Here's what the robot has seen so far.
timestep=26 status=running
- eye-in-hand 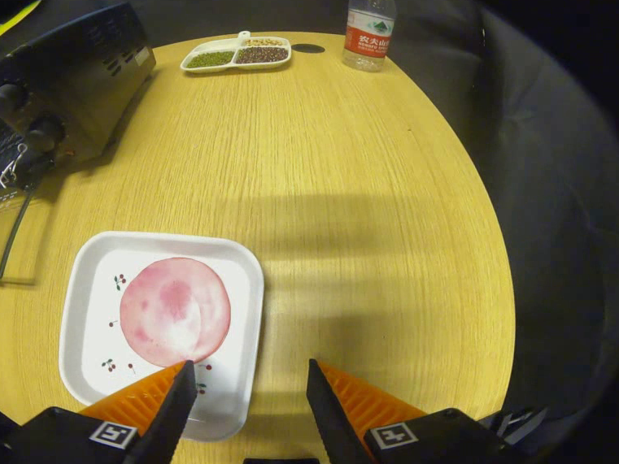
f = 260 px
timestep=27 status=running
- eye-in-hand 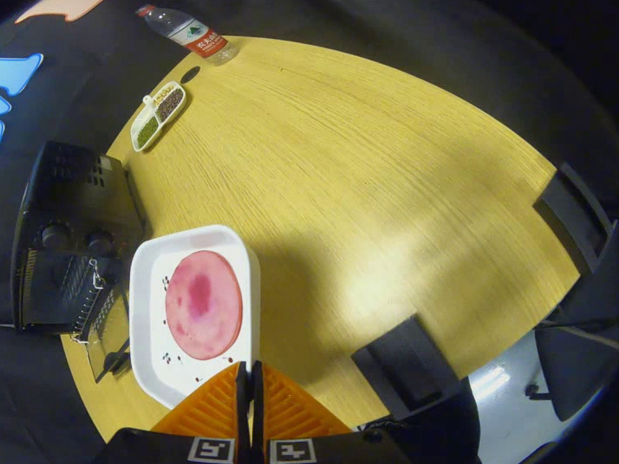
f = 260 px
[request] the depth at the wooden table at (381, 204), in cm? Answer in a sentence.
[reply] The z-distance from the camera to the wooden table at (381, 204) is 20.3 cm.
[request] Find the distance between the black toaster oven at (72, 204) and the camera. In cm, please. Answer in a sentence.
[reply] Measured from the camera, the black toaster oven at (72, 204) is 22.5 cm away.
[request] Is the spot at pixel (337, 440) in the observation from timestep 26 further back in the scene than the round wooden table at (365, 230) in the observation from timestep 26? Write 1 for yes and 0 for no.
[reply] 0
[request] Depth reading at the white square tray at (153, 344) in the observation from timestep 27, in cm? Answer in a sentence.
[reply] The camera sees the white square tray at (153, 344) in the observation from timestep 27 at a depth of 18.2 cm.
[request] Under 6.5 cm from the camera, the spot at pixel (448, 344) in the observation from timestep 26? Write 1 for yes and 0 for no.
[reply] 0
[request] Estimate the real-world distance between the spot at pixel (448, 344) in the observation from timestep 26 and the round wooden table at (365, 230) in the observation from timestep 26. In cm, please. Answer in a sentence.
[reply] Taking depth into account, the spot at pixel (448, 344) in the observation from timestep 26 and the round wooden table at (365, 230) in the observation from timestep 26 are 11.1 cm apart.
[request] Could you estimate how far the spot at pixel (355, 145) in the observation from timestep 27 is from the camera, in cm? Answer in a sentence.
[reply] From the lens, the spot at pixel (355, 145) in the observation from timestep 27 is about 22.7 cm away.
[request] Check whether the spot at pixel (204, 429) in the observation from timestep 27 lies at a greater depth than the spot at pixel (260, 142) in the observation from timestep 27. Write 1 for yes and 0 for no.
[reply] 0
